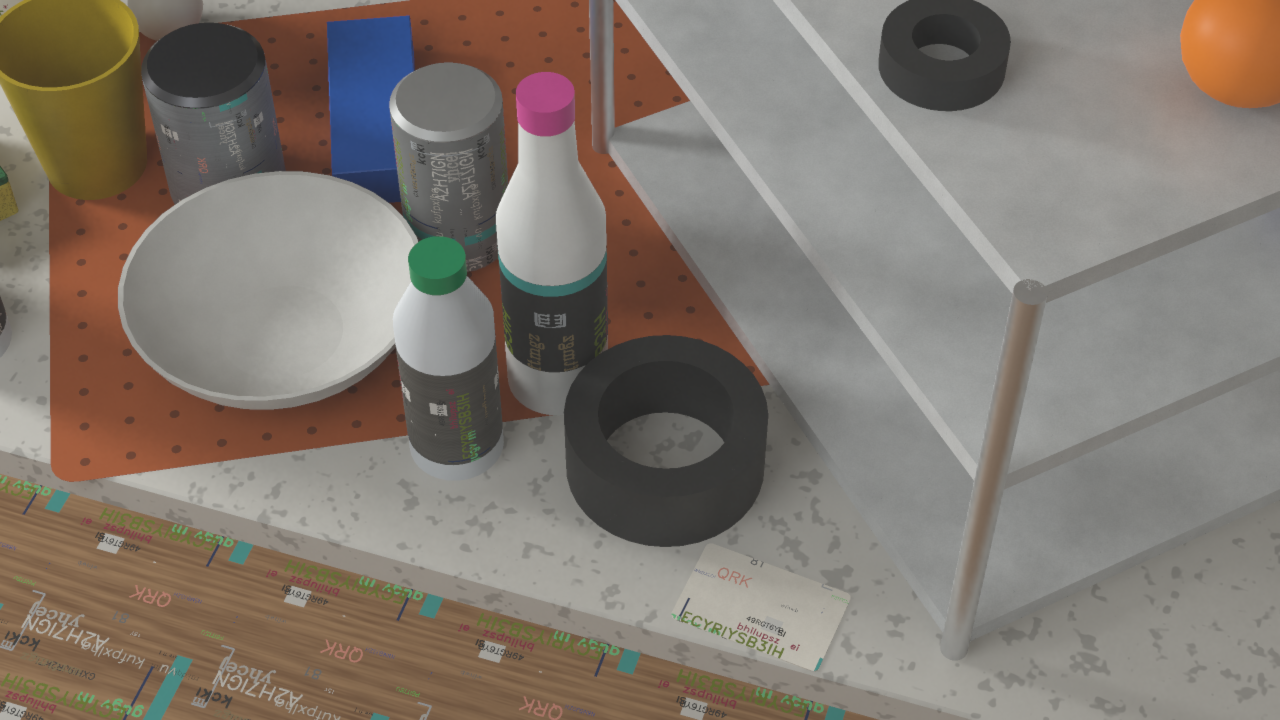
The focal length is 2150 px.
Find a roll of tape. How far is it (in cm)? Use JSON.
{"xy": [938, 75], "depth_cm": 99.2}
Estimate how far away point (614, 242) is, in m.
1.348
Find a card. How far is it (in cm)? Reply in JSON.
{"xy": [761, 607], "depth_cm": 117.7}
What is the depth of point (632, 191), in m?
1.376
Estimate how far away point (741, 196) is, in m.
1.355
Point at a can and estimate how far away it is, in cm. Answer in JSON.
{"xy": [451, 156], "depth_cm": 124.7}
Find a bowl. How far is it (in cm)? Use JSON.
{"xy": [268, 289], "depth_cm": 131.8}
